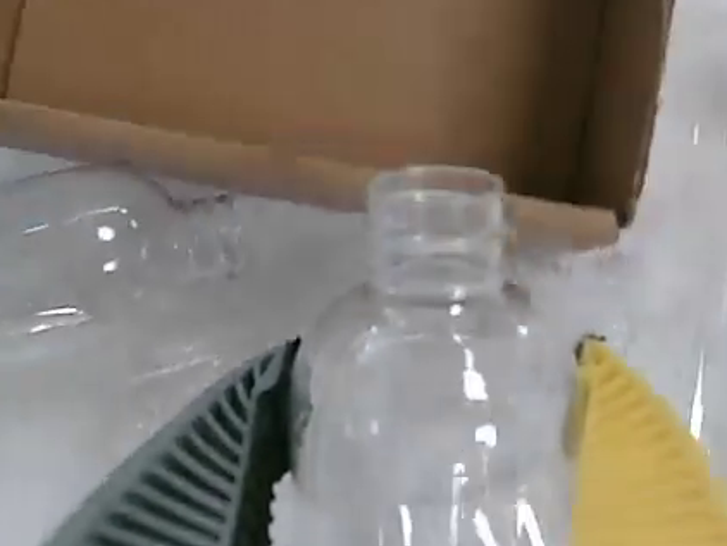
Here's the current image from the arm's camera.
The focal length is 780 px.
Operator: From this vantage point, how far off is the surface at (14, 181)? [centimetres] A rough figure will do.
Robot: 21 cm
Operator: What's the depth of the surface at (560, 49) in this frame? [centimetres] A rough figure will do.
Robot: 19 cm
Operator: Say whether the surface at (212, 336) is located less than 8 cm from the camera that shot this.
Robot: Nope
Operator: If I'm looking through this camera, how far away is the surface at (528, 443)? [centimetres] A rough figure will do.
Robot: 11 cm
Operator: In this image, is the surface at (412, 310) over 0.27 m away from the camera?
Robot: Nope
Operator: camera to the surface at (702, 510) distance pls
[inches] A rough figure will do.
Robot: 4 in
